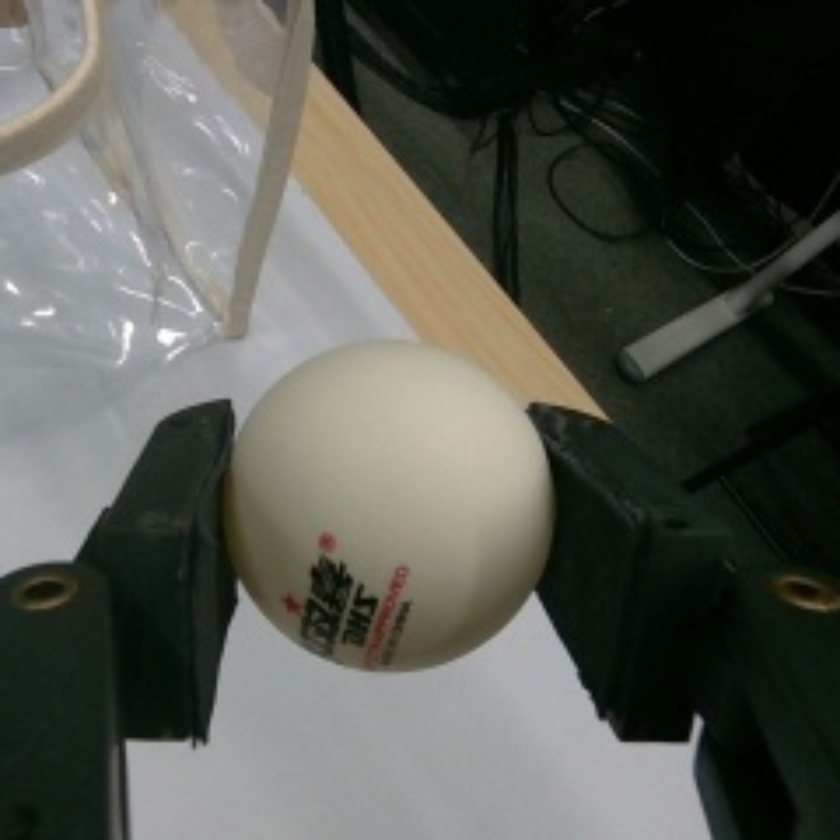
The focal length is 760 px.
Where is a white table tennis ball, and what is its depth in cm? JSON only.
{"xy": [386, 481], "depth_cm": 7.7}
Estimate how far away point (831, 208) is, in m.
1.487
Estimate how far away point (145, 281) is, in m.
0.376
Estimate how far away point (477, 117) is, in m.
1.620
